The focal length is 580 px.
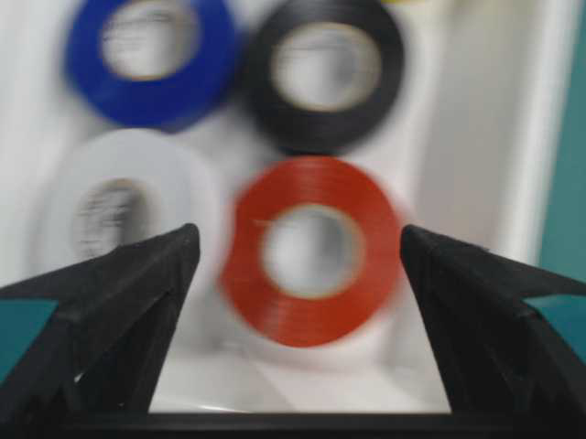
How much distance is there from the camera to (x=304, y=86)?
0.799ft

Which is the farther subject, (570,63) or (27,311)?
(570,63)

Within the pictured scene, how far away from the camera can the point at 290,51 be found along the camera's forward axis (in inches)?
9.20

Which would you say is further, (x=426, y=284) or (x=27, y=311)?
(x=426, y=284)

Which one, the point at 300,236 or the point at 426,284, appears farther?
the point at 300,236

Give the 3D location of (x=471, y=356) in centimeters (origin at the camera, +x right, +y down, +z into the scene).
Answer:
(4.2, 3.1, 12.9)

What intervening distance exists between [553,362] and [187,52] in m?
0.189

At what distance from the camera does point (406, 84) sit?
0.737 feet

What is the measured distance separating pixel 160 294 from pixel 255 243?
87 mm

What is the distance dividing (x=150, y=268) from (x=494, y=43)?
16.9 cm

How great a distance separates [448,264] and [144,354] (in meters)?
0.071

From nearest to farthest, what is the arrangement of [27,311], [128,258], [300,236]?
1. [27,311]
2. [128,258]
3. [300,236]

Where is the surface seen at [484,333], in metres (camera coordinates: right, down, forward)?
(0.037, 0.022, 0.107)

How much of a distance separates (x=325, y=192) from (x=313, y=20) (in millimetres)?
69

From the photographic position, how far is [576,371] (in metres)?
0.086

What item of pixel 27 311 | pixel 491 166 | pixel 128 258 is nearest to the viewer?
pixel 27 311

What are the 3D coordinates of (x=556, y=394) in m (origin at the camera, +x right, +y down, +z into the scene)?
(0.041, 0.027, 0.086)

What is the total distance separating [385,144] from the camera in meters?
0.241

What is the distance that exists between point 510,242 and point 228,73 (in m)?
0.125

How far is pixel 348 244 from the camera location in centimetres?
22.4

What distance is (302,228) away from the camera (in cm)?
23.6

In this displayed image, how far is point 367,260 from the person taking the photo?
0.218 metres

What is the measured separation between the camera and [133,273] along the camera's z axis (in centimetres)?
12.0
